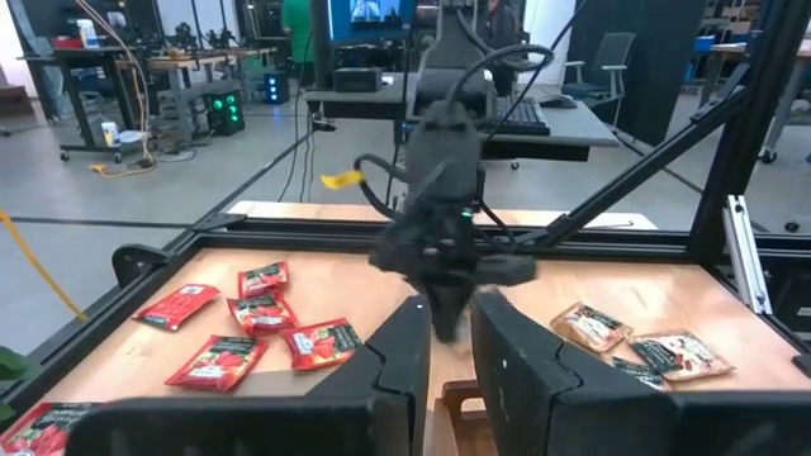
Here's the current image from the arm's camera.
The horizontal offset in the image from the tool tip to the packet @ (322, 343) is 10 centimeters to the left.
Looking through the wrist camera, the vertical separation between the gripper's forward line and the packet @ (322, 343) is 19 centimeters down.
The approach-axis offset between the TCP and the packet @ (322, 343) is 25 centimeters.
